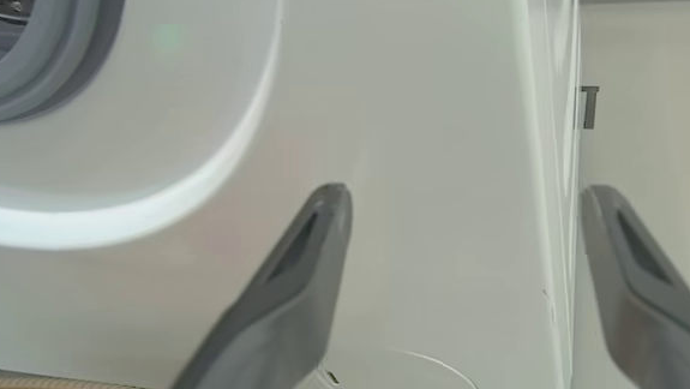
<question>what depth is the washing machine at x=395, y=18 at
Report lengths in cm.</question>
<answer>Somewhere near 18.3 cm.</answer>
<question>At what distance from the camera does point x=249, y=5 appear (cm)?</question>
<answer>21.5 cm, roughly.</answer>
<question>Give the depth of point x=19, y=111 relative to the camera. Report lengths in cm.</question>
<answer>I'd say 29.8 cm.</answer>
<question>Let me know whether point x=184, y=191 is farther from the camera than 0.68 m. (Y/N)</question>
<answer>N.</answer>
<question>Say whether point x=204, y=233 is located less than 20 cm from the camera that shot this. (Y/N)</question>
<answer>N.</answer>
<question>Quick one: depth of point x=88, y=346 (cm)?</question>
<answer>Close to 45.7 cm.</answer>
